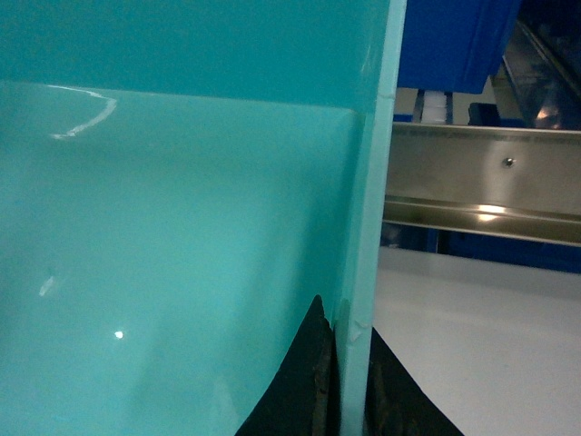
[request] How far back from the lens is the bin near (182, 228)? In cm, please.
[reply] 18.6cm
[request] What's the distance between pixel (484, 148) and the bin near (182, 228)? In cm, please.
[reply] 21.9cm
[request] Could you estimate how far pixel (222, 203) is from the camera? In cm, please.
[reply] 18.8cm
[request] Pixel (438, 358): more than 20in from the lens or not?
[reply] no
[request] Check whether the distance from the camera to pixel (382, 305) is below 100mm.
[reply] no
